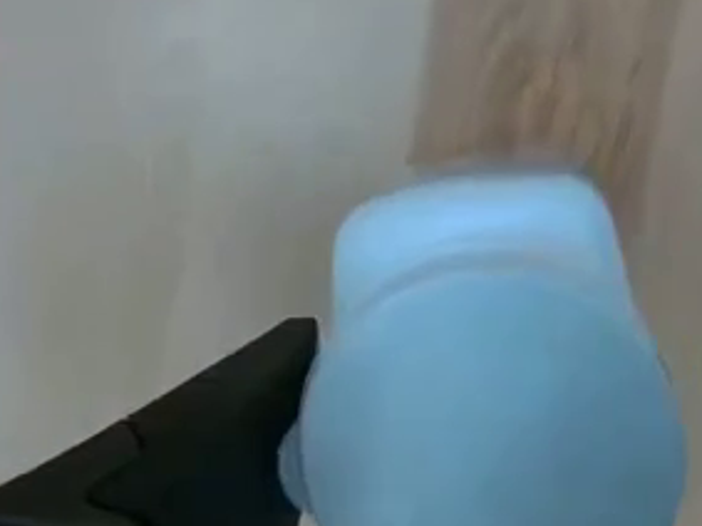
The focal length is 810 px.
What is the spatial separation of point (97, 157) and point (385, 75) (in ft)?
0.207

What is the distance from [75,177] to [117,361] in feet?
0.135

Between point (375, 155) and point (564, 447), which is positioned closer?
point (564, 447)

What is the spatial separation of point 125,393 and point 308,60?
8.4cm

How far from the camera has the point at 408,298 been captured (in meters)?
0.078

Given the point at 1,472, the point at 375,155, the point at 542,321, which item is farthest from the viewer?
the point at 1,472

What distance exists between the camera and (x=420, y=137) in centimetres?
16.2

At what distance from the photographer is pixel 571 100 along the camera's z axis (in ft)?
0.509

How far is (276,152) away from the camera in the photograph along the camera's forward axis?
16.8cm

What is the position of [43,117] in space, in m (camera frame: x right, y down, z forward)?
(-0.063, -0.031, 0.174)

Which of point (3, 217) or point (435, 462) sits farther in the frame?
point (3, 217)

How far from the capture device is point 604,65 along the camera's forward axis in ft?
0.501

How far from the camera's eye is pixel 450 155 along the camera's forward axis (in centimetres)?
16.1

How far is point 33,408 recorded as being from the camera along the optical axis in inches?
7.49

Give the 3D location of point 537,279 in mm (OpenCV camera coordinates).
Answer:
(18, 2, 75)

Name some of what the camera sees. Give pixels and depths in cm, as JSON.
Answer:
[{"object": "white bottle", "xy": [497, 390], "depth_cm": 7.7}]

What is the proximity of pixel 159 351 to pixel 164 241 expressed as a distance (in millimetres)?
25

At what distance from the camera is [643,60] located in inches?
5.96
